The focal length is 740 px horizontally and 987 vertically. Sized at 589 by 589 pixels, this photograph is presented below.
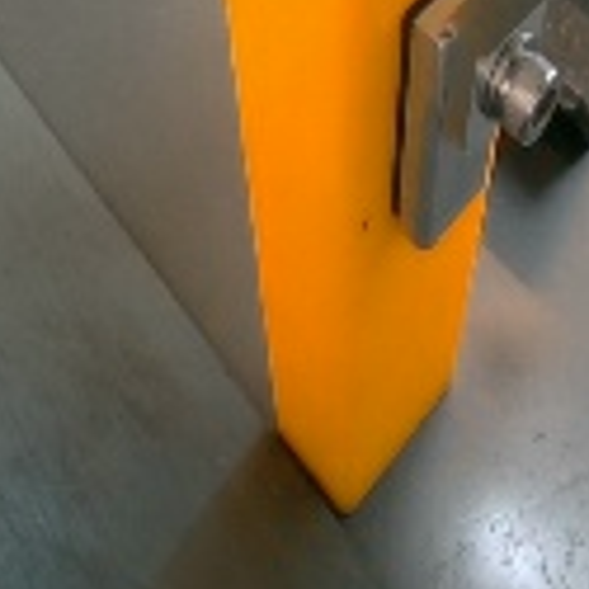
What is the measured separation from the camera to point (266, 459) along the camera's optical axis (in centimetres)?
20.6

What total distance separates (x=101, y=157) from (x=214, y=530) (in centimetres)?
14.1

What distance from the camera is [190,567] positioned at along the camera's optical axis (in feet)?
0.532

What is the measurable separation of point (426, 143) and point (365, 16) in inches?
1.00

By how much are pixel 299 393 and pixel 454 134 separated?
85mm

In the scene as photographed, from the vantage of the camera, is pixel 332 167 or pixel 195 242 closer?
pixel 332 167

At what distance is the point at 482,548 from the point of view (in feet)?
0.684

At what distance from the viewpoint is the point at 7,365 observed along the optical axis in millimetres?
174

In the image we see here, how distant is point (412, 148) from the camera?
0.133 m

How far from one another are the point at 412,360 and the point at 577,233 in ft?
0.293

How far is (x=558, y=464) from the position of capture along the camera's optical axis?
0.713 feet

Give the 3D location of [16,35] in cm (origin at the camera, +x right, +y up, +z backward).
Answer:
(-11.5, 8.1, -30.9)

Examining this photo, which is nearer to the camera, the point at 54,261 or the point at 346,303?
the point at 346,303

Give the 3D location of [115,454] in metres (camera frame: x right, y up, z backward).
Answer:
(-0.041, -0.028, -0.173)

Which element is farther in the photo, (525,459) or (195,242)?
(195,242)

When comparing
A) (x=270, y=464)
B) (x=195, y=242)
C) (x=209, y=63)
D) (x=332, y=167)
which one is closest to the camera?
(x=332, y=167)

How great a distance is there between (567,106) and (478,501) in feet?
0.326

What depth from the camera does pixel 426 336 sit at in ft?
0.653

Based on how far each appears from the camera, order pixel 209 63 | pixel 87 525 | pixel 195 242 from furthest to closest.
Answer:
pixel 209 63, pixel 195 242, pixel 87 525

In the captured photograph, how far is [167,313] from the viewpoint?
0.750 ft

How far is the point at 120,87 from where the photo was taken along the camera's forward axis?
29.3 cm

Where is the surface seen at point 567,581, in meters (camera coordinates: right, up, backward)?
(0.077, -0.060, -0.203)

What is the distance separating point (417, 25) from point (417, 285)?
6.8cm
